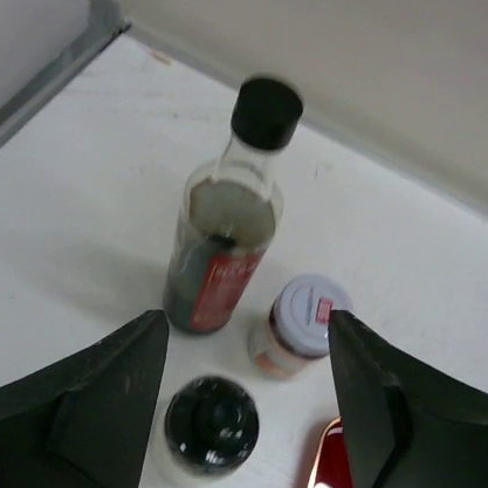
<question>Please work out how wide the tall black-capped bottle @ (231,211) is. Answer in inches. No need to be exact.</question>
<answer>2 in</answer>
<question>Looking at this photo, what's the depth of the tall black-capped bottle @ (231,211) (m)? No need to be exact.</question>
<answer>0.26 m</answer>
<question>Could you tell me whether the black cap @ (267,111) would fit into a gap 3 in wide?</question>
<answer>yes</answer>
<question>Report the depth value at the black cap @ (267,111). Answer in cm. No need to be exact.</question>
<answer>21 cm</answer>
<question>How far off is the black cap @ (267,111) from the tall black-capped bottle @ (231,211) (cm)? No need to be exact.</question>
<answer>7 cm</answer>
